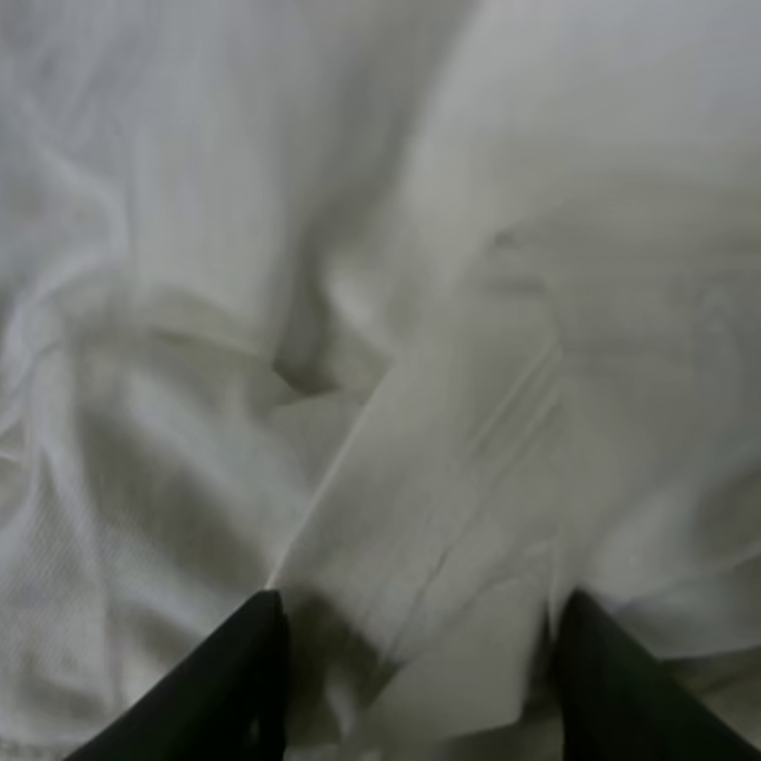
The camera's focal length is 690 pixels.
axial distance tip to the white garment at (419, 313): 0.025 m
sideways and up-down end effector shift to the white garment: 0.000 m to the left and 0.037 m up
